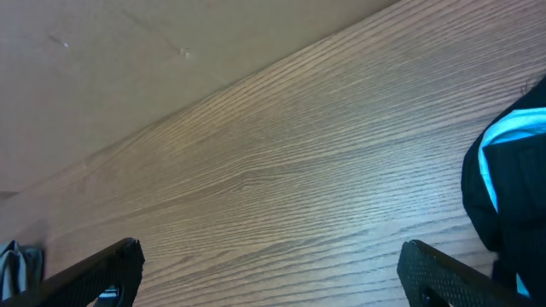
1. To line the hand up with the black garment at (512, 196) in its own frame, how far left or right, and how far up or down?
19.1 centimetres to the right, then 5.1 centimetres down
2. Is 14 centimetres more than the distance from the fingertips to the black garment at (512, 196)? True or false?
False
